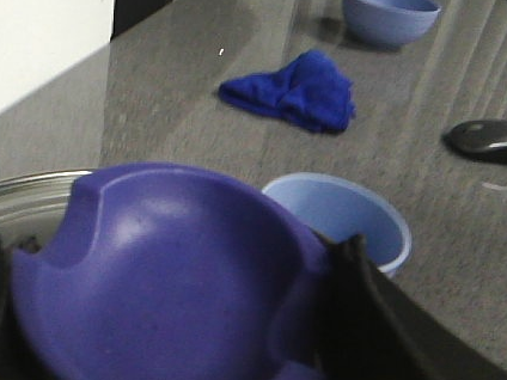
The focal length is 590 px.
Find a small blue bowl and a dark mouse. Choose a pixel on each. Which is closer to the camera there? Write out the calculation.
Small blue bowl: pixel (389, 16), depth ≈ 86.2 cm
Dark mouse: pixel (500, 141), depth ≈ 63.1 cm
Depths: 63.1 < 86.2
Closer: dark mouse
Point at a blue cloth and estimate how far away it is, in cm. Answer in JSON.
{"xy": [306, 93], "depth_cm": 66.8}
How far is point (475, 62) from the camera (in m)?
0.927
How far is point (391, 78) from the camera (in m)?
0.815
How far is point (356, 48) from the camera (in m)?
0.904
